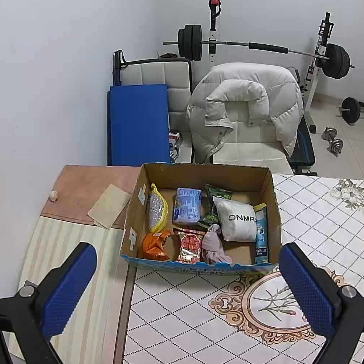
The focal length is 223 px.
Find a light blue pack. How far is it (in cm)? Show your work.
Pixel: (187, 210)
Opposite edges: (186, 225), (188, 188)
Apparent size = √((188 - 186)² + (225 - 188)²) = 37 px
True size ≈ 10.1 cm
Distance from the camera = focal length · true size / apparent size = 223 · 10.1 / 37 = 60.9 cm
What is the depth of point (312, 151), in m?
1.560
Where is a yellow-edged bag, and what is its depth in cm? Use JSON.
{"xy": [157, 211], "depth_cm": 57.1}
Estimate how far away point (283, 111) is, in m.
1.005
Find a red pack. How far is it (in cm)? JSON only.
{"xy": [189, 249], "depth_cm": 50.7}
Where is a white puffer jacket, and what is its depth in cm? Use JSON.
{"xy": [243, 91], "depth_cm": 95.0}
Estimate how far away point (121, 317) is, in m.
0.445
